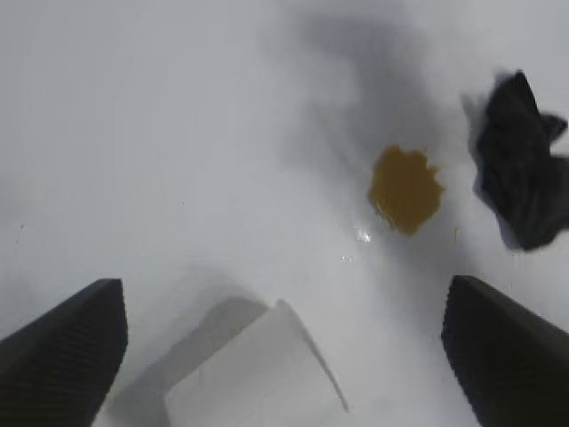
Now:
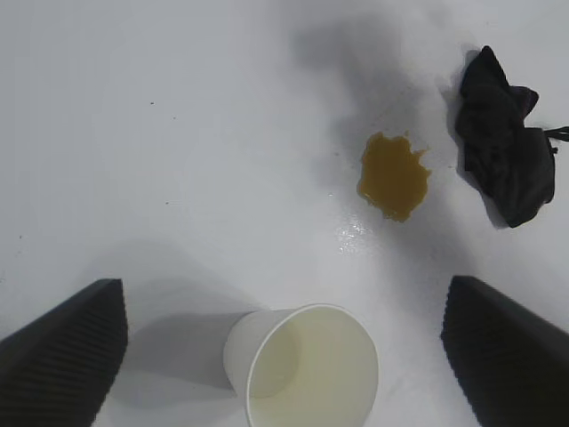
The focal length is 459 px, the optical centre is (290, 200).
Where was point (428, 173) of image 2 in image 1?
[443, 189]
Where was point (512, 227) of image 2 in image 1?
[526, 249]
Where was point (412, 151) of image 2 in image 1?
[428, 167]
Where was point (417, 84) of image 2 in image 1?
[440, 100]
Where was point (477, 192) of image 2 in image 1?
[493, 213]
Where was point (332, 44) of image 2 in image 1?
[356, 53]
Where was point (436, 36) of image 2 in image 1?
[465, 52]
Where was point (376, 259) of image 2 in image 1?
[379, 270]
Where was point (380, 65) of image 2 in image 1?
[403, 77]
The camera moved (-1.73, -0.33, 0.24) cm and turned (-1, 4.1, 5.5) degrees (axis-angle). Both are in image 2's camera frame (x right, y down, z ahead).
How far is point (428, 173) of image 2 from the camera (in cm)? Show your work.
In image 1: (443, 189)
Lens distortion: small
With the camera's turn undone = (443, 189) rotated by (1, -4.1, -5.5) degrees = (405, 169)
Parallax in x = 405 - 428 = -23 px
Pixels from centre = 405 - 290 = 115 px
Depth = (focal length * move right - pixels from centre * move ahead) / parallax = (459 * (-1.73) - 115 * 0.24) / (-23) = (-794.07 - 27.6) / (-23) = -821.67 / (-23) = 35.7 cm
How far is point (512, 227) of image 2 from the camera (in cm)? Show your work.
In image 1: (526, 249)
Lens distortion: small
With the camera's turn undone = (526, 249) rotated by (1, -4.1, -5.5) degrees = (489, 219)
Parallax in x = 489 - 512 = -23 px
Pixels from centre = 489 - 290 = 199 px
Depth = (focal length * move right - pixels from centre * move ahead) / parallax = (459 * (-1.73) - 199 * 0.24) / (-23) = (-794.07 - 47.76) / (-23) = -841.83 / (-23) = 36.6 cm
